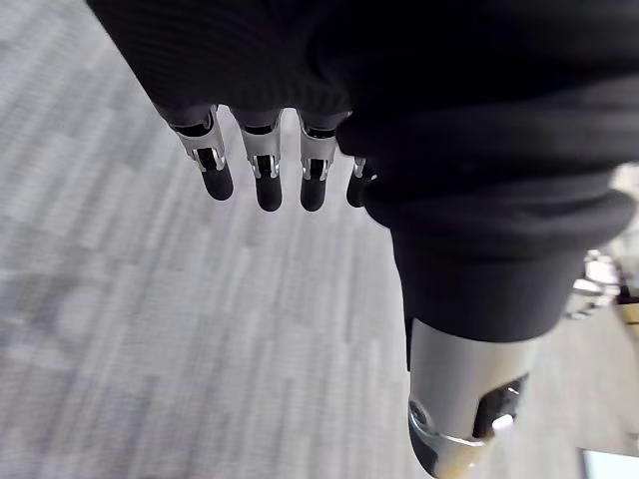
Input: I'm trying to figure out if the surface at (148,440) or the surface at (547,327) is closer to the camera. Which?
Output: the surface at (547,327)
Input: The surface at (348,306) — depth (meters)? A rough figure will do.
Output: 0.86 m
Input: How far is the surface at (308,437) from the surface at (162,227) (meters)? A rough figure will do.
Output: 0.55 m
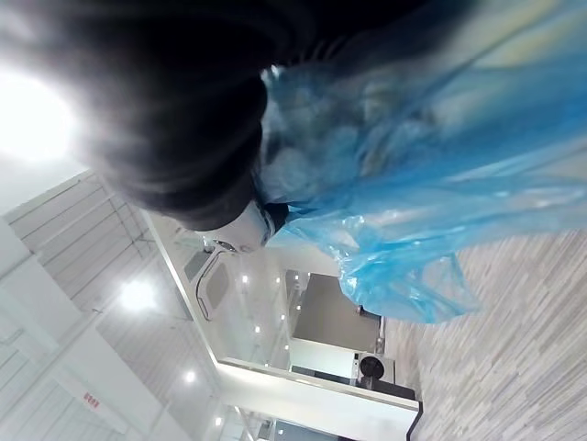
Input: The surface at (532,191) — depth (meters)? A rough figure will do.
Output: 0.08 m
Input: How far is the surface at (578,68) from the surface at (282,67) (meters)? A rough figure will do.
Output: 0.07 m
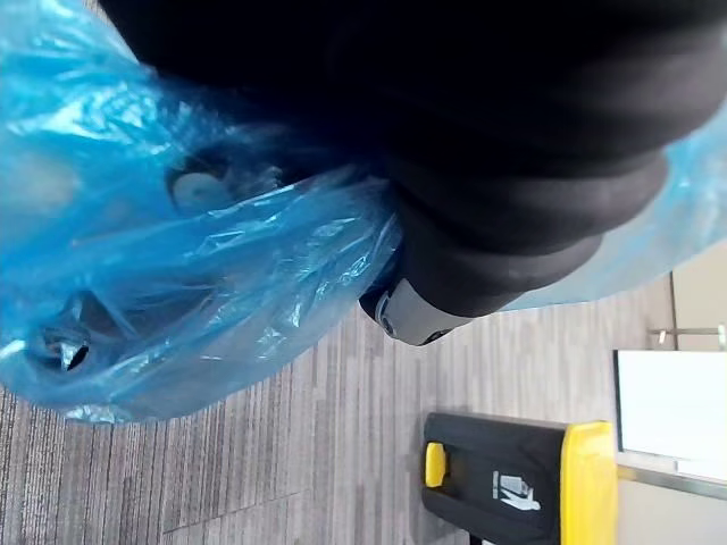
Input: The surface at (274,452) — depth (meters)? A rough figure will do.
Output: 0.73 m
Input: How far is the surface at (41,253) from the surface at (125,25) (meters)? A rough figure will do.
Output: 0.07 m
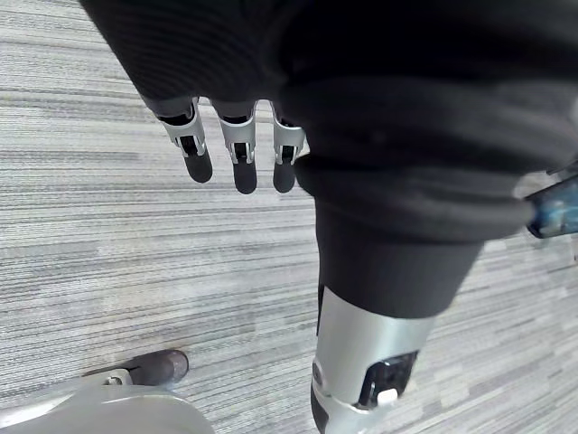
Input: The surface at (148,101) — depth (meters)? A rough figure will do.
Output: 0.10 m
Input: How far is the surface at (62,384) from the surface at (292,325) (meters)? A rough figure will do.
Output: 0.41 m
